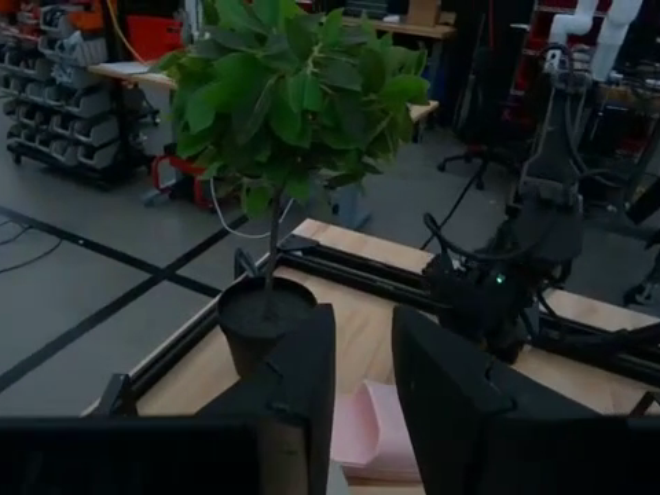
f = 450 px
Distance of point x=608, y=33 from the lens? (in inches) 87.2in
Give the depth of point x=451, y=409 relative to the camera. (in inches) 2.7in
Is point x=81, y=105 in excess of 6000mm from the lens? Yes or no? no
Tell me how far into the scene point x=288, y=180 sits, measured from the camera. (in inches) 14.3in
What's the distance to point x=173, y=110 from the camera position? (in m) 0.352m
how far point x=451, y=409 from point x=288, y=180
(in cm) 30.8cm
